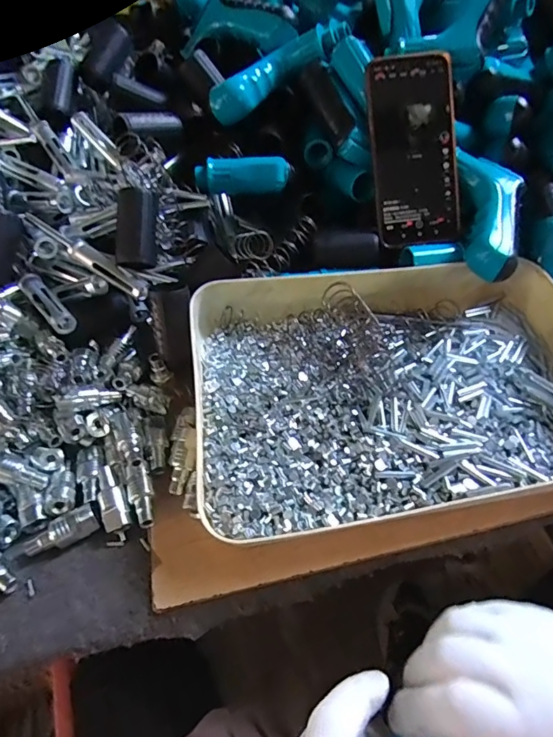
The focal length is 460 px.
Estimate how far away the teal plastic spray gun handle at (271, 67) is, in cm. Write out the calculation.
Edges: (211, 112), (348, 27)
Real size parallel to the image plane ~ 15.9 cm
Size in pixels = sqrt((348 - 211)**2 + (112 - 27)**2) = 161 px
Distance = focal length * real size / size in pixels = 460 * 15.9 / 161 = 45.4 cm
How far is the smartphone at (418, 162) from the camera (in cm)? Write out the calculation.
Edges: (405, 54), (420, 245)
Real size parallel to the image plane ~ 17.5 cm
Size in pixels = sqrt((420 - 405)**2 + (245 - 54)**2) = 192 px
Distance = focal length * real size / size in pixels = 460 * 17.5 / 192 = 41.9 cm
